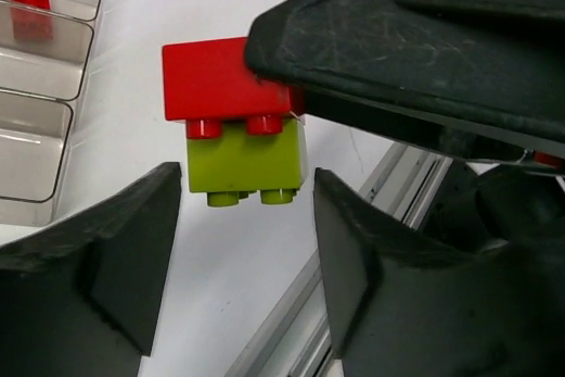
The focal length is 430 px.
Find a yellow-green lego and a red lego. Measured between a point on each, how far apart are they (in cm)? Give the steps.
Yellow-green lego: pixel (235, 164), depth ≈ 11.8 cm
Red lego: pixel (209, 85), depth ≈ 10.6 cm
Offset in the image plane ≈ 2.1 cm
Depth offset = 11.8 - 10.6 = 1.2 cm
Distance = sqrt(offset in the image plane^2 + depth offset^2) = sqrt(2.1^2 + 1.2^2) = 2.4 cm
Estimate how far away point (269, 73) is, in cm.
9.7
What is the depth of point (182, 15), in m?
0.480
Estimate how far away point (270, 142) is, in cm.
11.6
